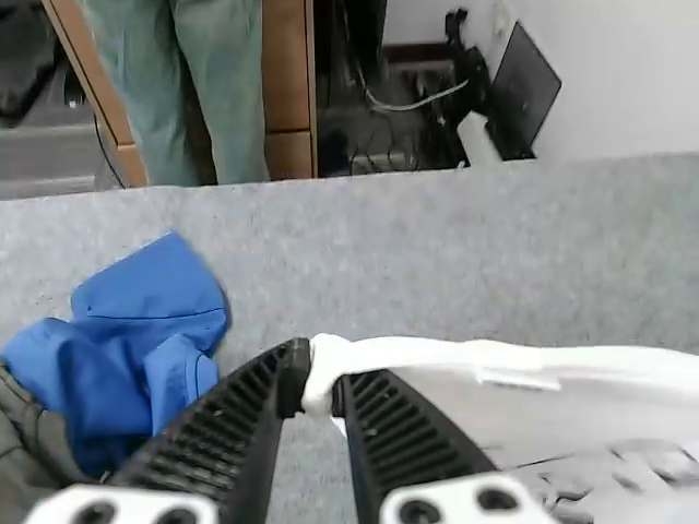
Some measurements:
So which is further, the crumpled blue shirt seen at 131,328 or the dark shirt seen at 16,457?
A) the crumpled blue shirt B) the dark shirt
A
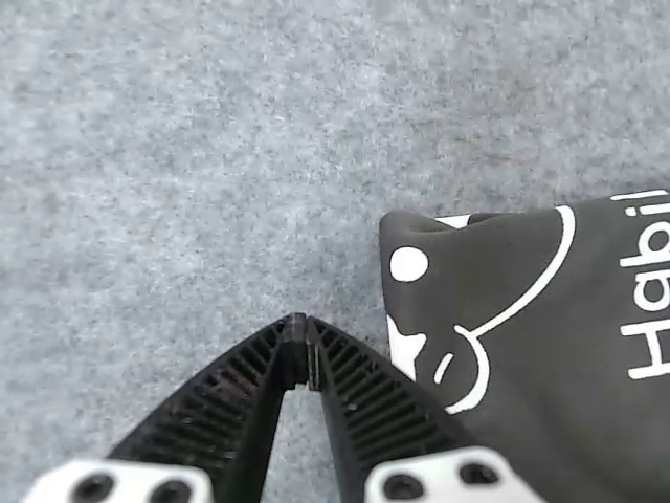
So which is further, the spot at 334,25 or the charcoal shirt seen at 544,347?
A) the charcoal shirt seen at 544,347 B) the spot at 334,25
B
